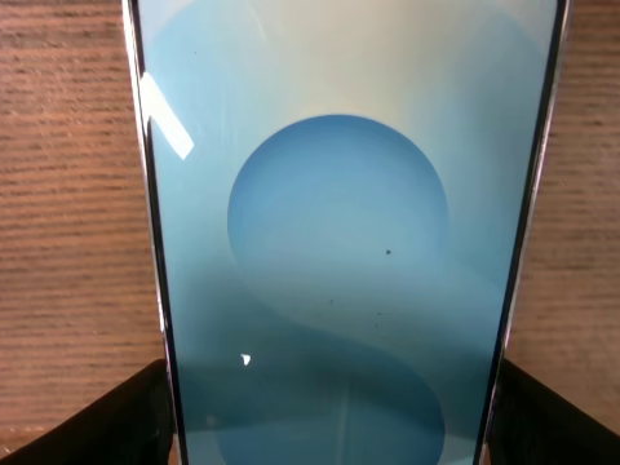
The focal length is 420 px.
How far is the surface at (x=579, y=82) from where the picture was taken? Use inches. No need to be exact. 3
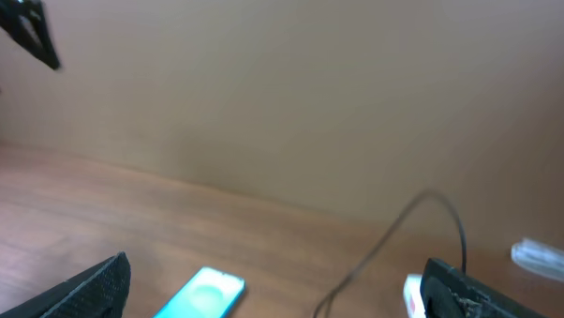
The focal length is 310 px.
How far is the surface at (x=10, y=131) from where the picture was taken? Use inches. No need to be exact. 32
